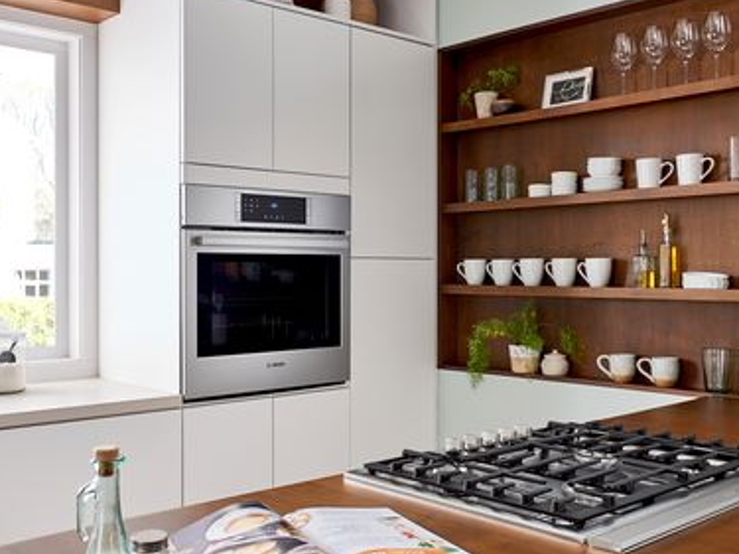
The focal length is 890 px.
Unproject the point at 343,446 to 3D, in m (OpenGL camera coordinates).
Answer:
(-0.09, -0.60, -3.21)

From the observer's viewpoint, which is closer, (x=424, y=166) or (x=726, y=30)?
(x=726, y=30)

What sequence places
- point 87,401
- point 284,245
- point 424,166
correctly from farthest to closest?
1. point 424,166
2. point 284,245
3. point 87,401

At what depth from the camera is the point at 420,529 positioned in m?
1.23

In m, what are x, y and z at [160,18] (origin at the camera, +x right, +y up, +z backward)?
(-0.67, 0.82, -2.80)

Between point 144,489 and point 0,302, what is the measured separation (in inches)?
34.7

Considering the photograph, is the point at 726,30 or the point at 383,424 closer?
the point at 726,30

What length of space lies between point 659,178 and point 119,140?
181 cm

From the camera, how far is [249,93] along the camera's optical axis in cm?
290

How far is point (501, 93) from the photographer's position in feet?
11.6

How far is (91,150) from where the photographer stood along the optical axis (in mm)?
3131

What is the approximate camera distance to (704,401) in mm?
2646

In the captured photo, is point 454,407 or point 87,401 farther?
point 454,407

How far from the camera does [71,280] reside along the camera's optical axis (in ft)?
10.2

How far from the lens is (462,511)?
137cm

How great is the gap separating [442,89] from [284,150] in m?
0.90

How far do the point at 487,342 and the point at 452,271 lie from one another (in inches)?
12.9

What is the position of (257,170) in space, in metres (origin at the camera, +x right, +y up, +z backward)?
(-0.37, 0.35, -2.93)

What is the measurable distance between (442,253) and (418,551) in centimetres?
258

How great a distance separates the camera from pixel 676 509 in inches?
53.8

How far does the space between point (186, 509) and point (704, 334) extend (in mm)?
2162

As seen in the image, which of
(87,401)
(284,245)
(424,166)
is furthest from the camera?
(424,166)

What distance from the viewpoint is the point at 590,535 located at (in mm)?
1232
